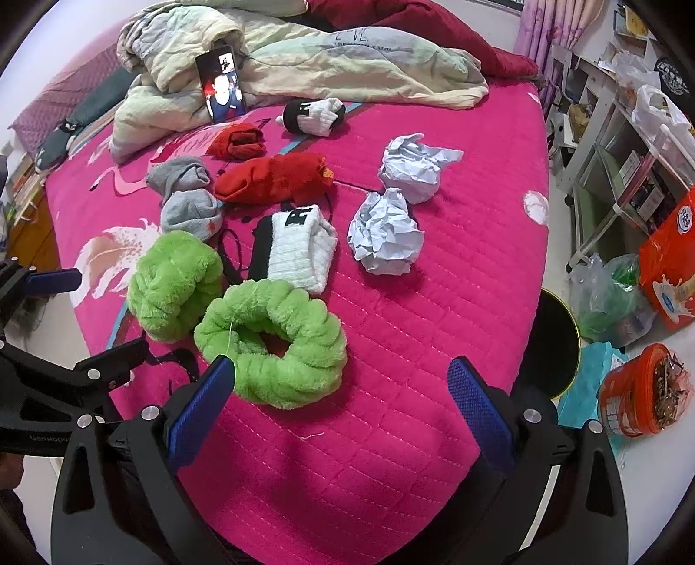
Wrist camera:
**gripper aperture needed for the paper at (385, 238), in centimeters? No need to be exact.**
approx. 5 cm

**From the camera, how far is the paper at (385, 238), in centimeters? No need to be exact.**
approx. 16 cm

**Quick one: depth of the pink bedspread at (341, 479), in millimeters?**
approx. 146 mm

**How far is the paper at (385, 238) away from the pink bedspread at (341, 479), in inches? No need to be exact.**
approx. 6 in

